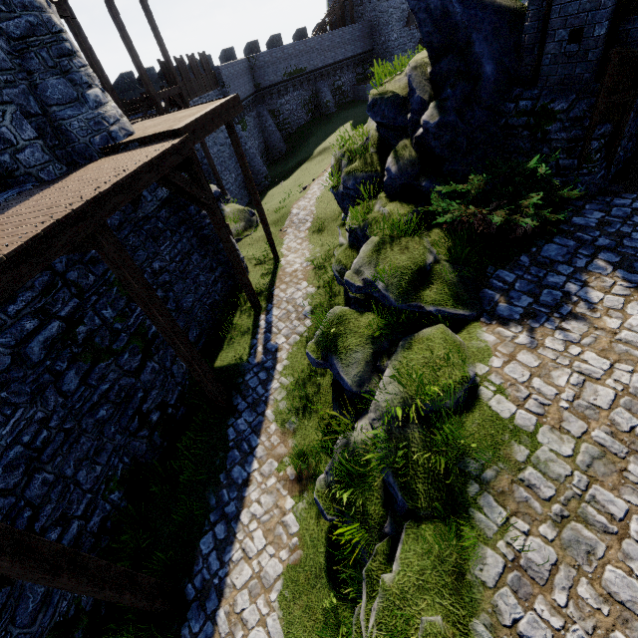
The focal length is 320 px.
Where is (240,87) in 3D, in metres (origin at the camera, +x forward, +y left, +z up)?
(27.34, 6.71, 19.87)

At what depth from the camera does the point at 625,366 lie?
15.3 feet

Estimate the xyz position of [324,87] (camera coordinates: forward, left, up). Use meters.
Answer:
(35.09, -0.60, 25.50)

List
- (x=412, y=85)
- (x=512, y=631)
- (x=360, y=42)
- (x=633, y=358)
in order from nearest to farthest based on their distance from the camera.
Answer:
(x=512, y=631) → (x=633, y=358) → (x=412, y=85) → (x=360, y=42)

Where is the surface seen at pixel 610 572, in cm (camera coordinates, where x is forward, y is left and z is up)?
(347, -317, -276)

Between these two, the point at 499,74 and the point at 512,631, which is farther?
the point at 499,74

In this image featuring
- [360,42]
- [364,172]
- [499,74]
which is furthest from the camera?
[360,42]

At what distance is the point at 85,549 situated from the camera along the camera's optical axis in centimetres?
607

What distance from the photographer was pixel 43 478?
573 centimetres

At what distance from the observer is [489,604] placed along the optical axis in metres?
3.56

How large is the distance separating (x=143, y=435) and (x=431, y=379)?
687 cm

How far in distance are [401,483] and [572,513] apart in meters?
2.03

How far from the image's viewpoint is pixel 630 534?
11.8ft

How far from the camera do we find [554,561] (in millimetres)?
3631

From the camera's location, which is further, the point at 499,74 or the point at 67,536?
the point at 499,74

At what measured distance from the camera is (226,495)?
7016 mm

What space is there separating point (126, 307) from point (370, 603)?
8150 millimetres

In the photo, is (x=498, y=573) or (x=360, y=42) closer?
(x=498, y=573)

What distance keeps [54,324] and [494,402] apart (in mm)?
8307

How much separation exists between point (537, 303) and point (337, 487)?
4826 mm

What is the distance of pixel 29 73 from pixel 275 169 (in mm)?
25823

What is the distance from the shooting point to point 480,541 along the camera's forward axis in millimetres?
3893

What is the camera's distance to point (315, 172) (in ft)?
79.0
